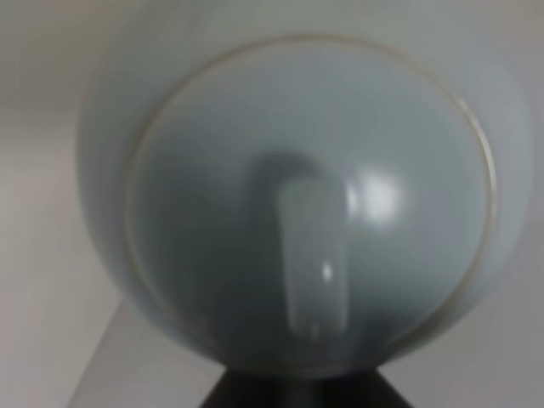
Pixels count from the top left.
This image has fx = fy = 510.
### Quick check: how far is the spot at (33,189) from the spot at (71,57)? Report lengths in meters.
approximately 0.065 m

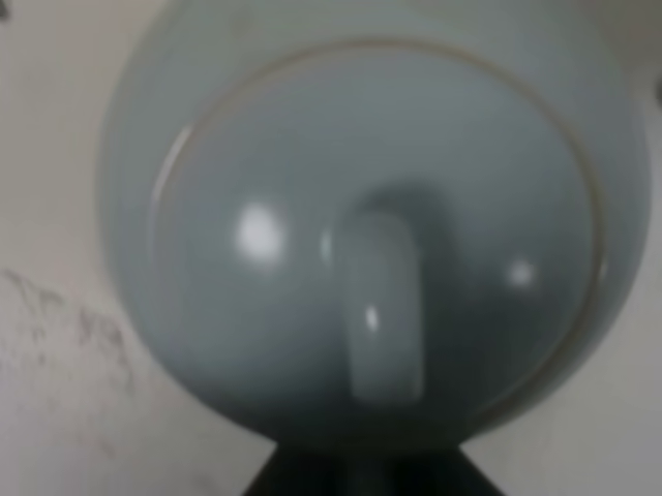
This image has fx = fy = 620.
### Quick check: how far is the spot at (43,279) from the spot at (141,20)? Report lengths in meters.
approximately 0.109 m

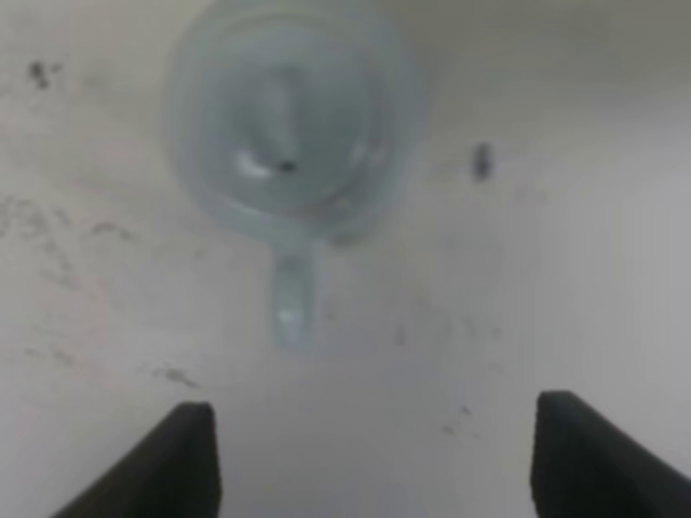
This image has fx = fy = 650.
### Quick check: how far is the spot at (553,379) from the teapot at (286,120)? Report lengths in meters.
approximately 0.138 m

